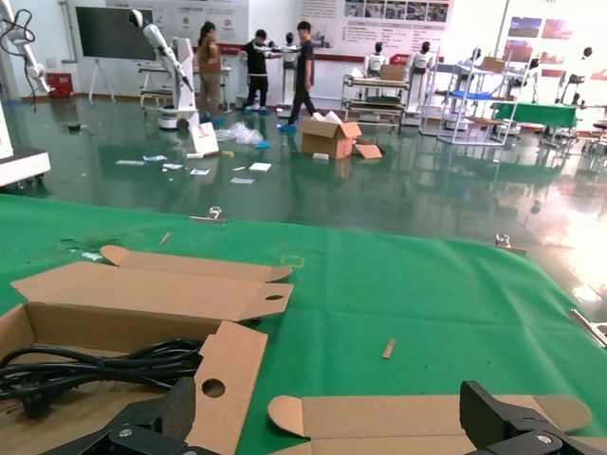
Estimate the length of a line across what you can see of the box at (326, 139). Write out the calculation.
Physical size ≈ 55.3 cm
Edge pixels: (303, 138), (352, 141)
Size in pixels = √((352 - 303)² + (141 - 138)²) = 49 px
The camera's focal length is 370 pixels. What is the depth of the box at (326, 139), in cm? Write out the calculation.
Depth = focal length × physical size / size in pixels = 370 × 55.3 / 49 = 417.6 cm
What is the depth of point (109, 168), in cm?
338.4
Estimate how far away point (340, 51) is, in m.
5.433
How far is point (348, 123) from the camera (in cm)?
416.9
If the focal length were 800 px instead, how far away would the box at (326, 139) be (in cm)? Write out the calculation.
Depth = focal length × physical size / size in pixels = 800 × 55.3 / 49 = 902.9 cm
